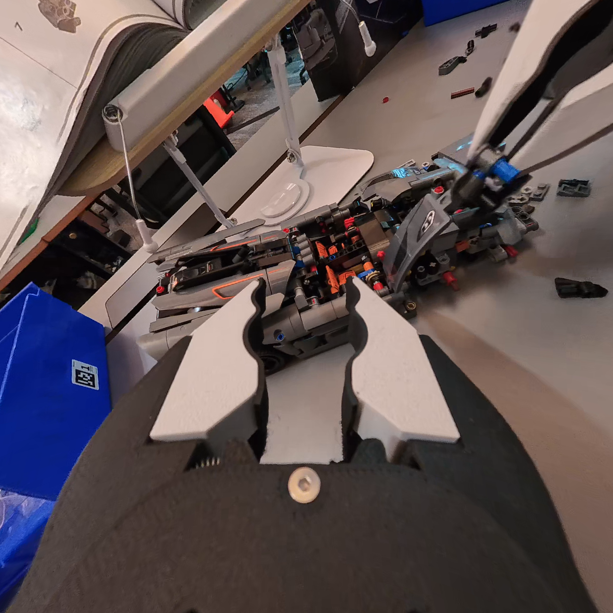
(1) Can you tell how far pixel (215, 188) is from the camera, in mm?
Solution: 490 millimeters
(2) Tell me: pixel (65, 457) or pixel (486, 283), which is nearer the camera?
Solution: pixel (486, 283)
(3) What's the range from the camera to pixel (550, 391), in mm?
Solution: 145 millimeters
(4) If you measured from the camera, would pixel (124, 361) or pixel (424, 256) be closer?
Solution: pixel (424, 256)
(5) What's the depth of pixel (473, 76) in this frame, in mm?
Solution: 316 millimeters
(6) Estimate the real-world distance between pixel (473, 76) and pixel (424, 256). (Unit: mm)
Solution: 300 millimeters
